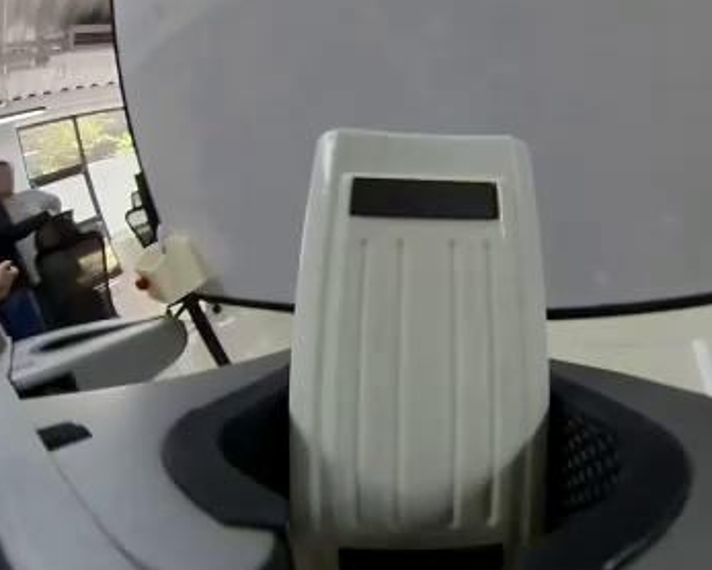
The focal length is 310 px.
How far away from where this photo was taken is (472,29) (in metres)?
0.218

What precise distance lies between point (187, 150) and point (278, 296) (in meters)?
0.314

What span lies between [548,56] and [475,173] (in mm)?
254

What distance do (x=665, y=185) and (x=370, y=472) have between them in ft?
1.158

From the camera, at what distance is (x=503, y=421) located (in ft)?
0.261

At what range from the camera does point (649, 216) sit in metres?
0.229

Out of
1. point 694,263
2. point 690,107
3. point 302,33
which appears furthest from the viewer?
point 302,33

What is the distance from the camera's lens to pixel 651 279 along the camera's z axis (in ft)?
0.861

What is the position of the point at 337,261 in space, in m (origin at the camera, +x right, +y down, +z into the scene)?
(-0.005, -0.006, 0.088)

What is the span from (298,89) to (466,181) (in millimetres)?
360

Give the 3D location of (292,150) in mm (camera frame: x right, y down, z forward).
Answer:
(-93, -178, 402)

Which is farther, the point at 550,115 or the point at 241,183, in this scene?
the point at 241,183

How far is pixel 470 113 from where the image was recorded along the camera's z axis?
26.6 cm

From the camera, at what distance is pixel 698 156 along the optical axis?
172 mm

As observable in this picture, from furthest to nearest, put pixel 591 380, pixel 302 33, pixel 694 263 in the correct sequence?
pixel 302 33
pixel 694 263
pixel 591 380

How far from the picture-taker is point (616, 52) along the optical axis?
0.164 meters

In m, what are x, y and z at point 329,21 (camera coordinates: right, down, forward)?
(-0.046, -0.300, 0.281)

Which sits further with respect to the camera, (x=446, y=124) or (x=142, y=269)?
(x=142, y=269)

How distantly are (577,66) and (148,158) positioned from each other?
791 mm

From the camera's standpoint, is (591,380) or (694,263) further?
(694,263)

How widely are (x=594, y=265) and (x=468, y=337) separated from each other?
1.024 feet

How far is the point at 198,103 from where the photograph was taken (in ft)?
1.483

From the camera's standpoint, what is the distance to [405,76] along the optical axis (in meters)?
0.277
